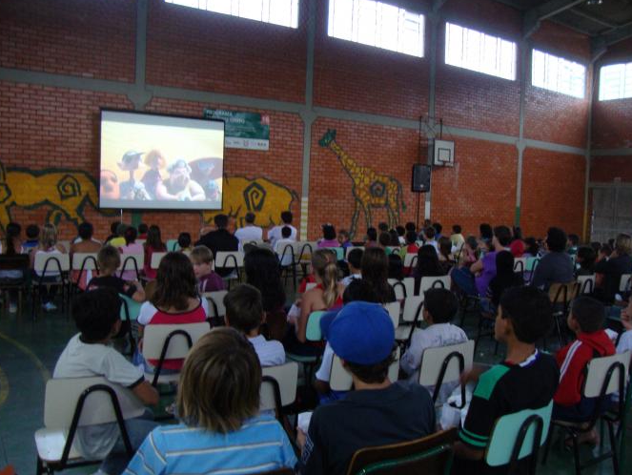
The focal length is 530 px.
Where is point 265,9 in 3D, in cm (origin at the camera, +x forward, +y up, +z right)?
(981, 425, -94)

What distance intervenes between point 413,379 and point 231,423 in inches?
64.5

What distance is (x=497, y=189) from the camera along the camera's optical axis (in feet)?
45.3

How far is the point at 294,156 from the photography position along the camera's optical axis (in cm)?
1042

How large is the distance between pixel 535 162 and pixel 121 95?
11.1 metres

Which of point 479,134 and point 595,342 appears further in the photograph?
point 479,134

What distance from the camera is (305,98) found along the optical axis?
10441 millimetres

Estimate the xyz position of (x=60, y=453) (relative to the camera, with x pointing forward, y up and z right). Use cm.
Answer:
(217, -89, -105)

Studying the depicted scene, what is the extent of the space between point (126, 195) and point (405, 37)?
708 cm

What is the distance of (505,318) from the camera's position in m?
2.34

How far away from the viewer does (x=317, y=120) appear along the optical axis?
419 inches

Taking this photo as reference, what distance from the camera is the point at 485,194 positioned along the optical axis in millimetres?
13567

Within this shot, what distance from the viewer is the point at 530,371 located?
2078mm

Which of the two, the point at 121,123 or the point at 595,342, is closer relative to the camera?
the point at 595,342

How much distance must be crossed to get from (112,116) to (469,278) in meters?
6.00

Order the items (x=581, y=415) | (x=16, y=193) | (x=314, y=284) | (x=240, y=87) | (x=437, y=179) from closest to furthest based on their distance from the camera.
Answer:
(x=581, y=415), (x=314, y=284), (x=16, y=193), (x=240, y=87), (x=437, y=179)

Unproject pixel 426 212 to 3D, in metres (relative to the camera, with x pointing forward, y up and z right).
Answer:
(12.42, 0.60, 2.61)

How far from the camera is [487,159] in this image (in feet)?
44.4

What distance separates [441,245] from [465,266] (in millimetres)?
592

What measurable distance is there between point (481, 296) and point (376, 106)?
255 inches

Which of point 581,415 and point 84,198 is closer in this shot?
point 581,415

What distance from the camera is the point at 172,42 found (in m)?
8.89

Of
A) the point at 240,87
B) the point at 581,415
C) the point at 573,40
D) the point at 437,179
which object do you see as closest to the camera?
the point at 581,415
